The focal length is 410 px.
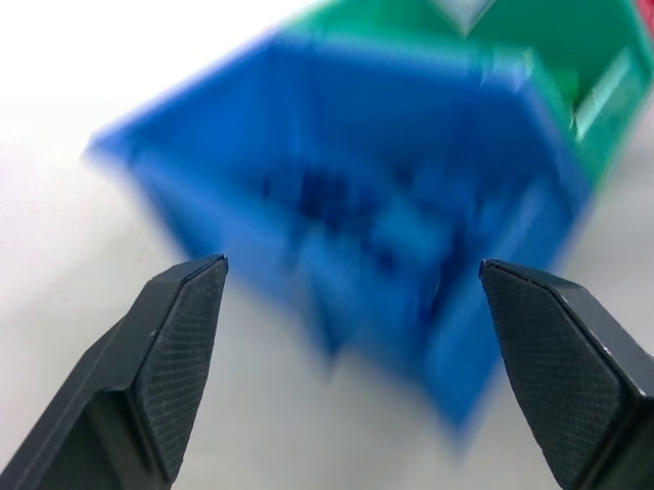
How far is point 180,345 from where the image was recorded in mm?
71

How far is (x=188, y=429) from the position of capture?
0.247 ft

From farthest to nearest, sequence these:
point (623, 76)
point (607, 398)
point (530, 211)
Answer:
point (623, 76), point (530, 211), point (607, 398)

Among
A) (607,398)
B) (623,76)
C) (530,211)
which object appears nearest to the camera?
(607,398)

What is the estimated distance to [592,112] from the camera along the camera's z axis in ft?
0.600

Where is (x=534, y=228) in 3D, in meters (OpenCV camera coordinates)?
(0.077, -0.007, 0.149)

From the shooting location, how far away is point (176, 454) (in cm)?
6.9

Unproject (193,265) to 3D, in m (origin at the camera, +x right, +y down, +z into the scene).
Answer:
(-0.030, 0.004, 0.090)

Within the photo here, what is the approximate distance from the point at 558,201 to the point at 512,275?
0.303ft

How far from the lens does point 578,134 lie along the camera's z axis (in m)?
0.168

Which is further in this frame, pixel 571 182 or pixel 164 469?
pixel 571 182

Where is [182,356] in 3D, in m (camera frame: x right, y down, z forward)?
(-0.026, 0.020, 0.072)

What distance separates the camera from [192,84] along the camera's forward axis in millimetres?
193

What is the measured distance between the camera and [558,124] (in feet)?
0.506

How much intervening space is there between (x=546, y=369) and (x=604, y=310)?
0.015 meters

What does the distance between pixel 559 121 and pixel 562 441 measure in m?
0.130

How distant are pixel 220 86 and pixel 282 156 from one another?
4.8 cm

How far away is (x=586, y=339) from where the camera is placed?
0.211 ft

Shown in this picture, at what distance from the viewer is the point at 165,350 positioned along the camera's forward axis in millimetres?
65

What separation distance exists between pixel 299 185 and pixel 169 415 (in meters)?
0.163

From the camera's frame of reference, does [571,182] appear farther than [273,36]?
No

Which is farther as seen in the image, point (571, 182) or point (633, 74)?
point (633, 74)

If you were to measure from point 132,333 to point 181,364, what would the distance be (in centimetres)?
1.1
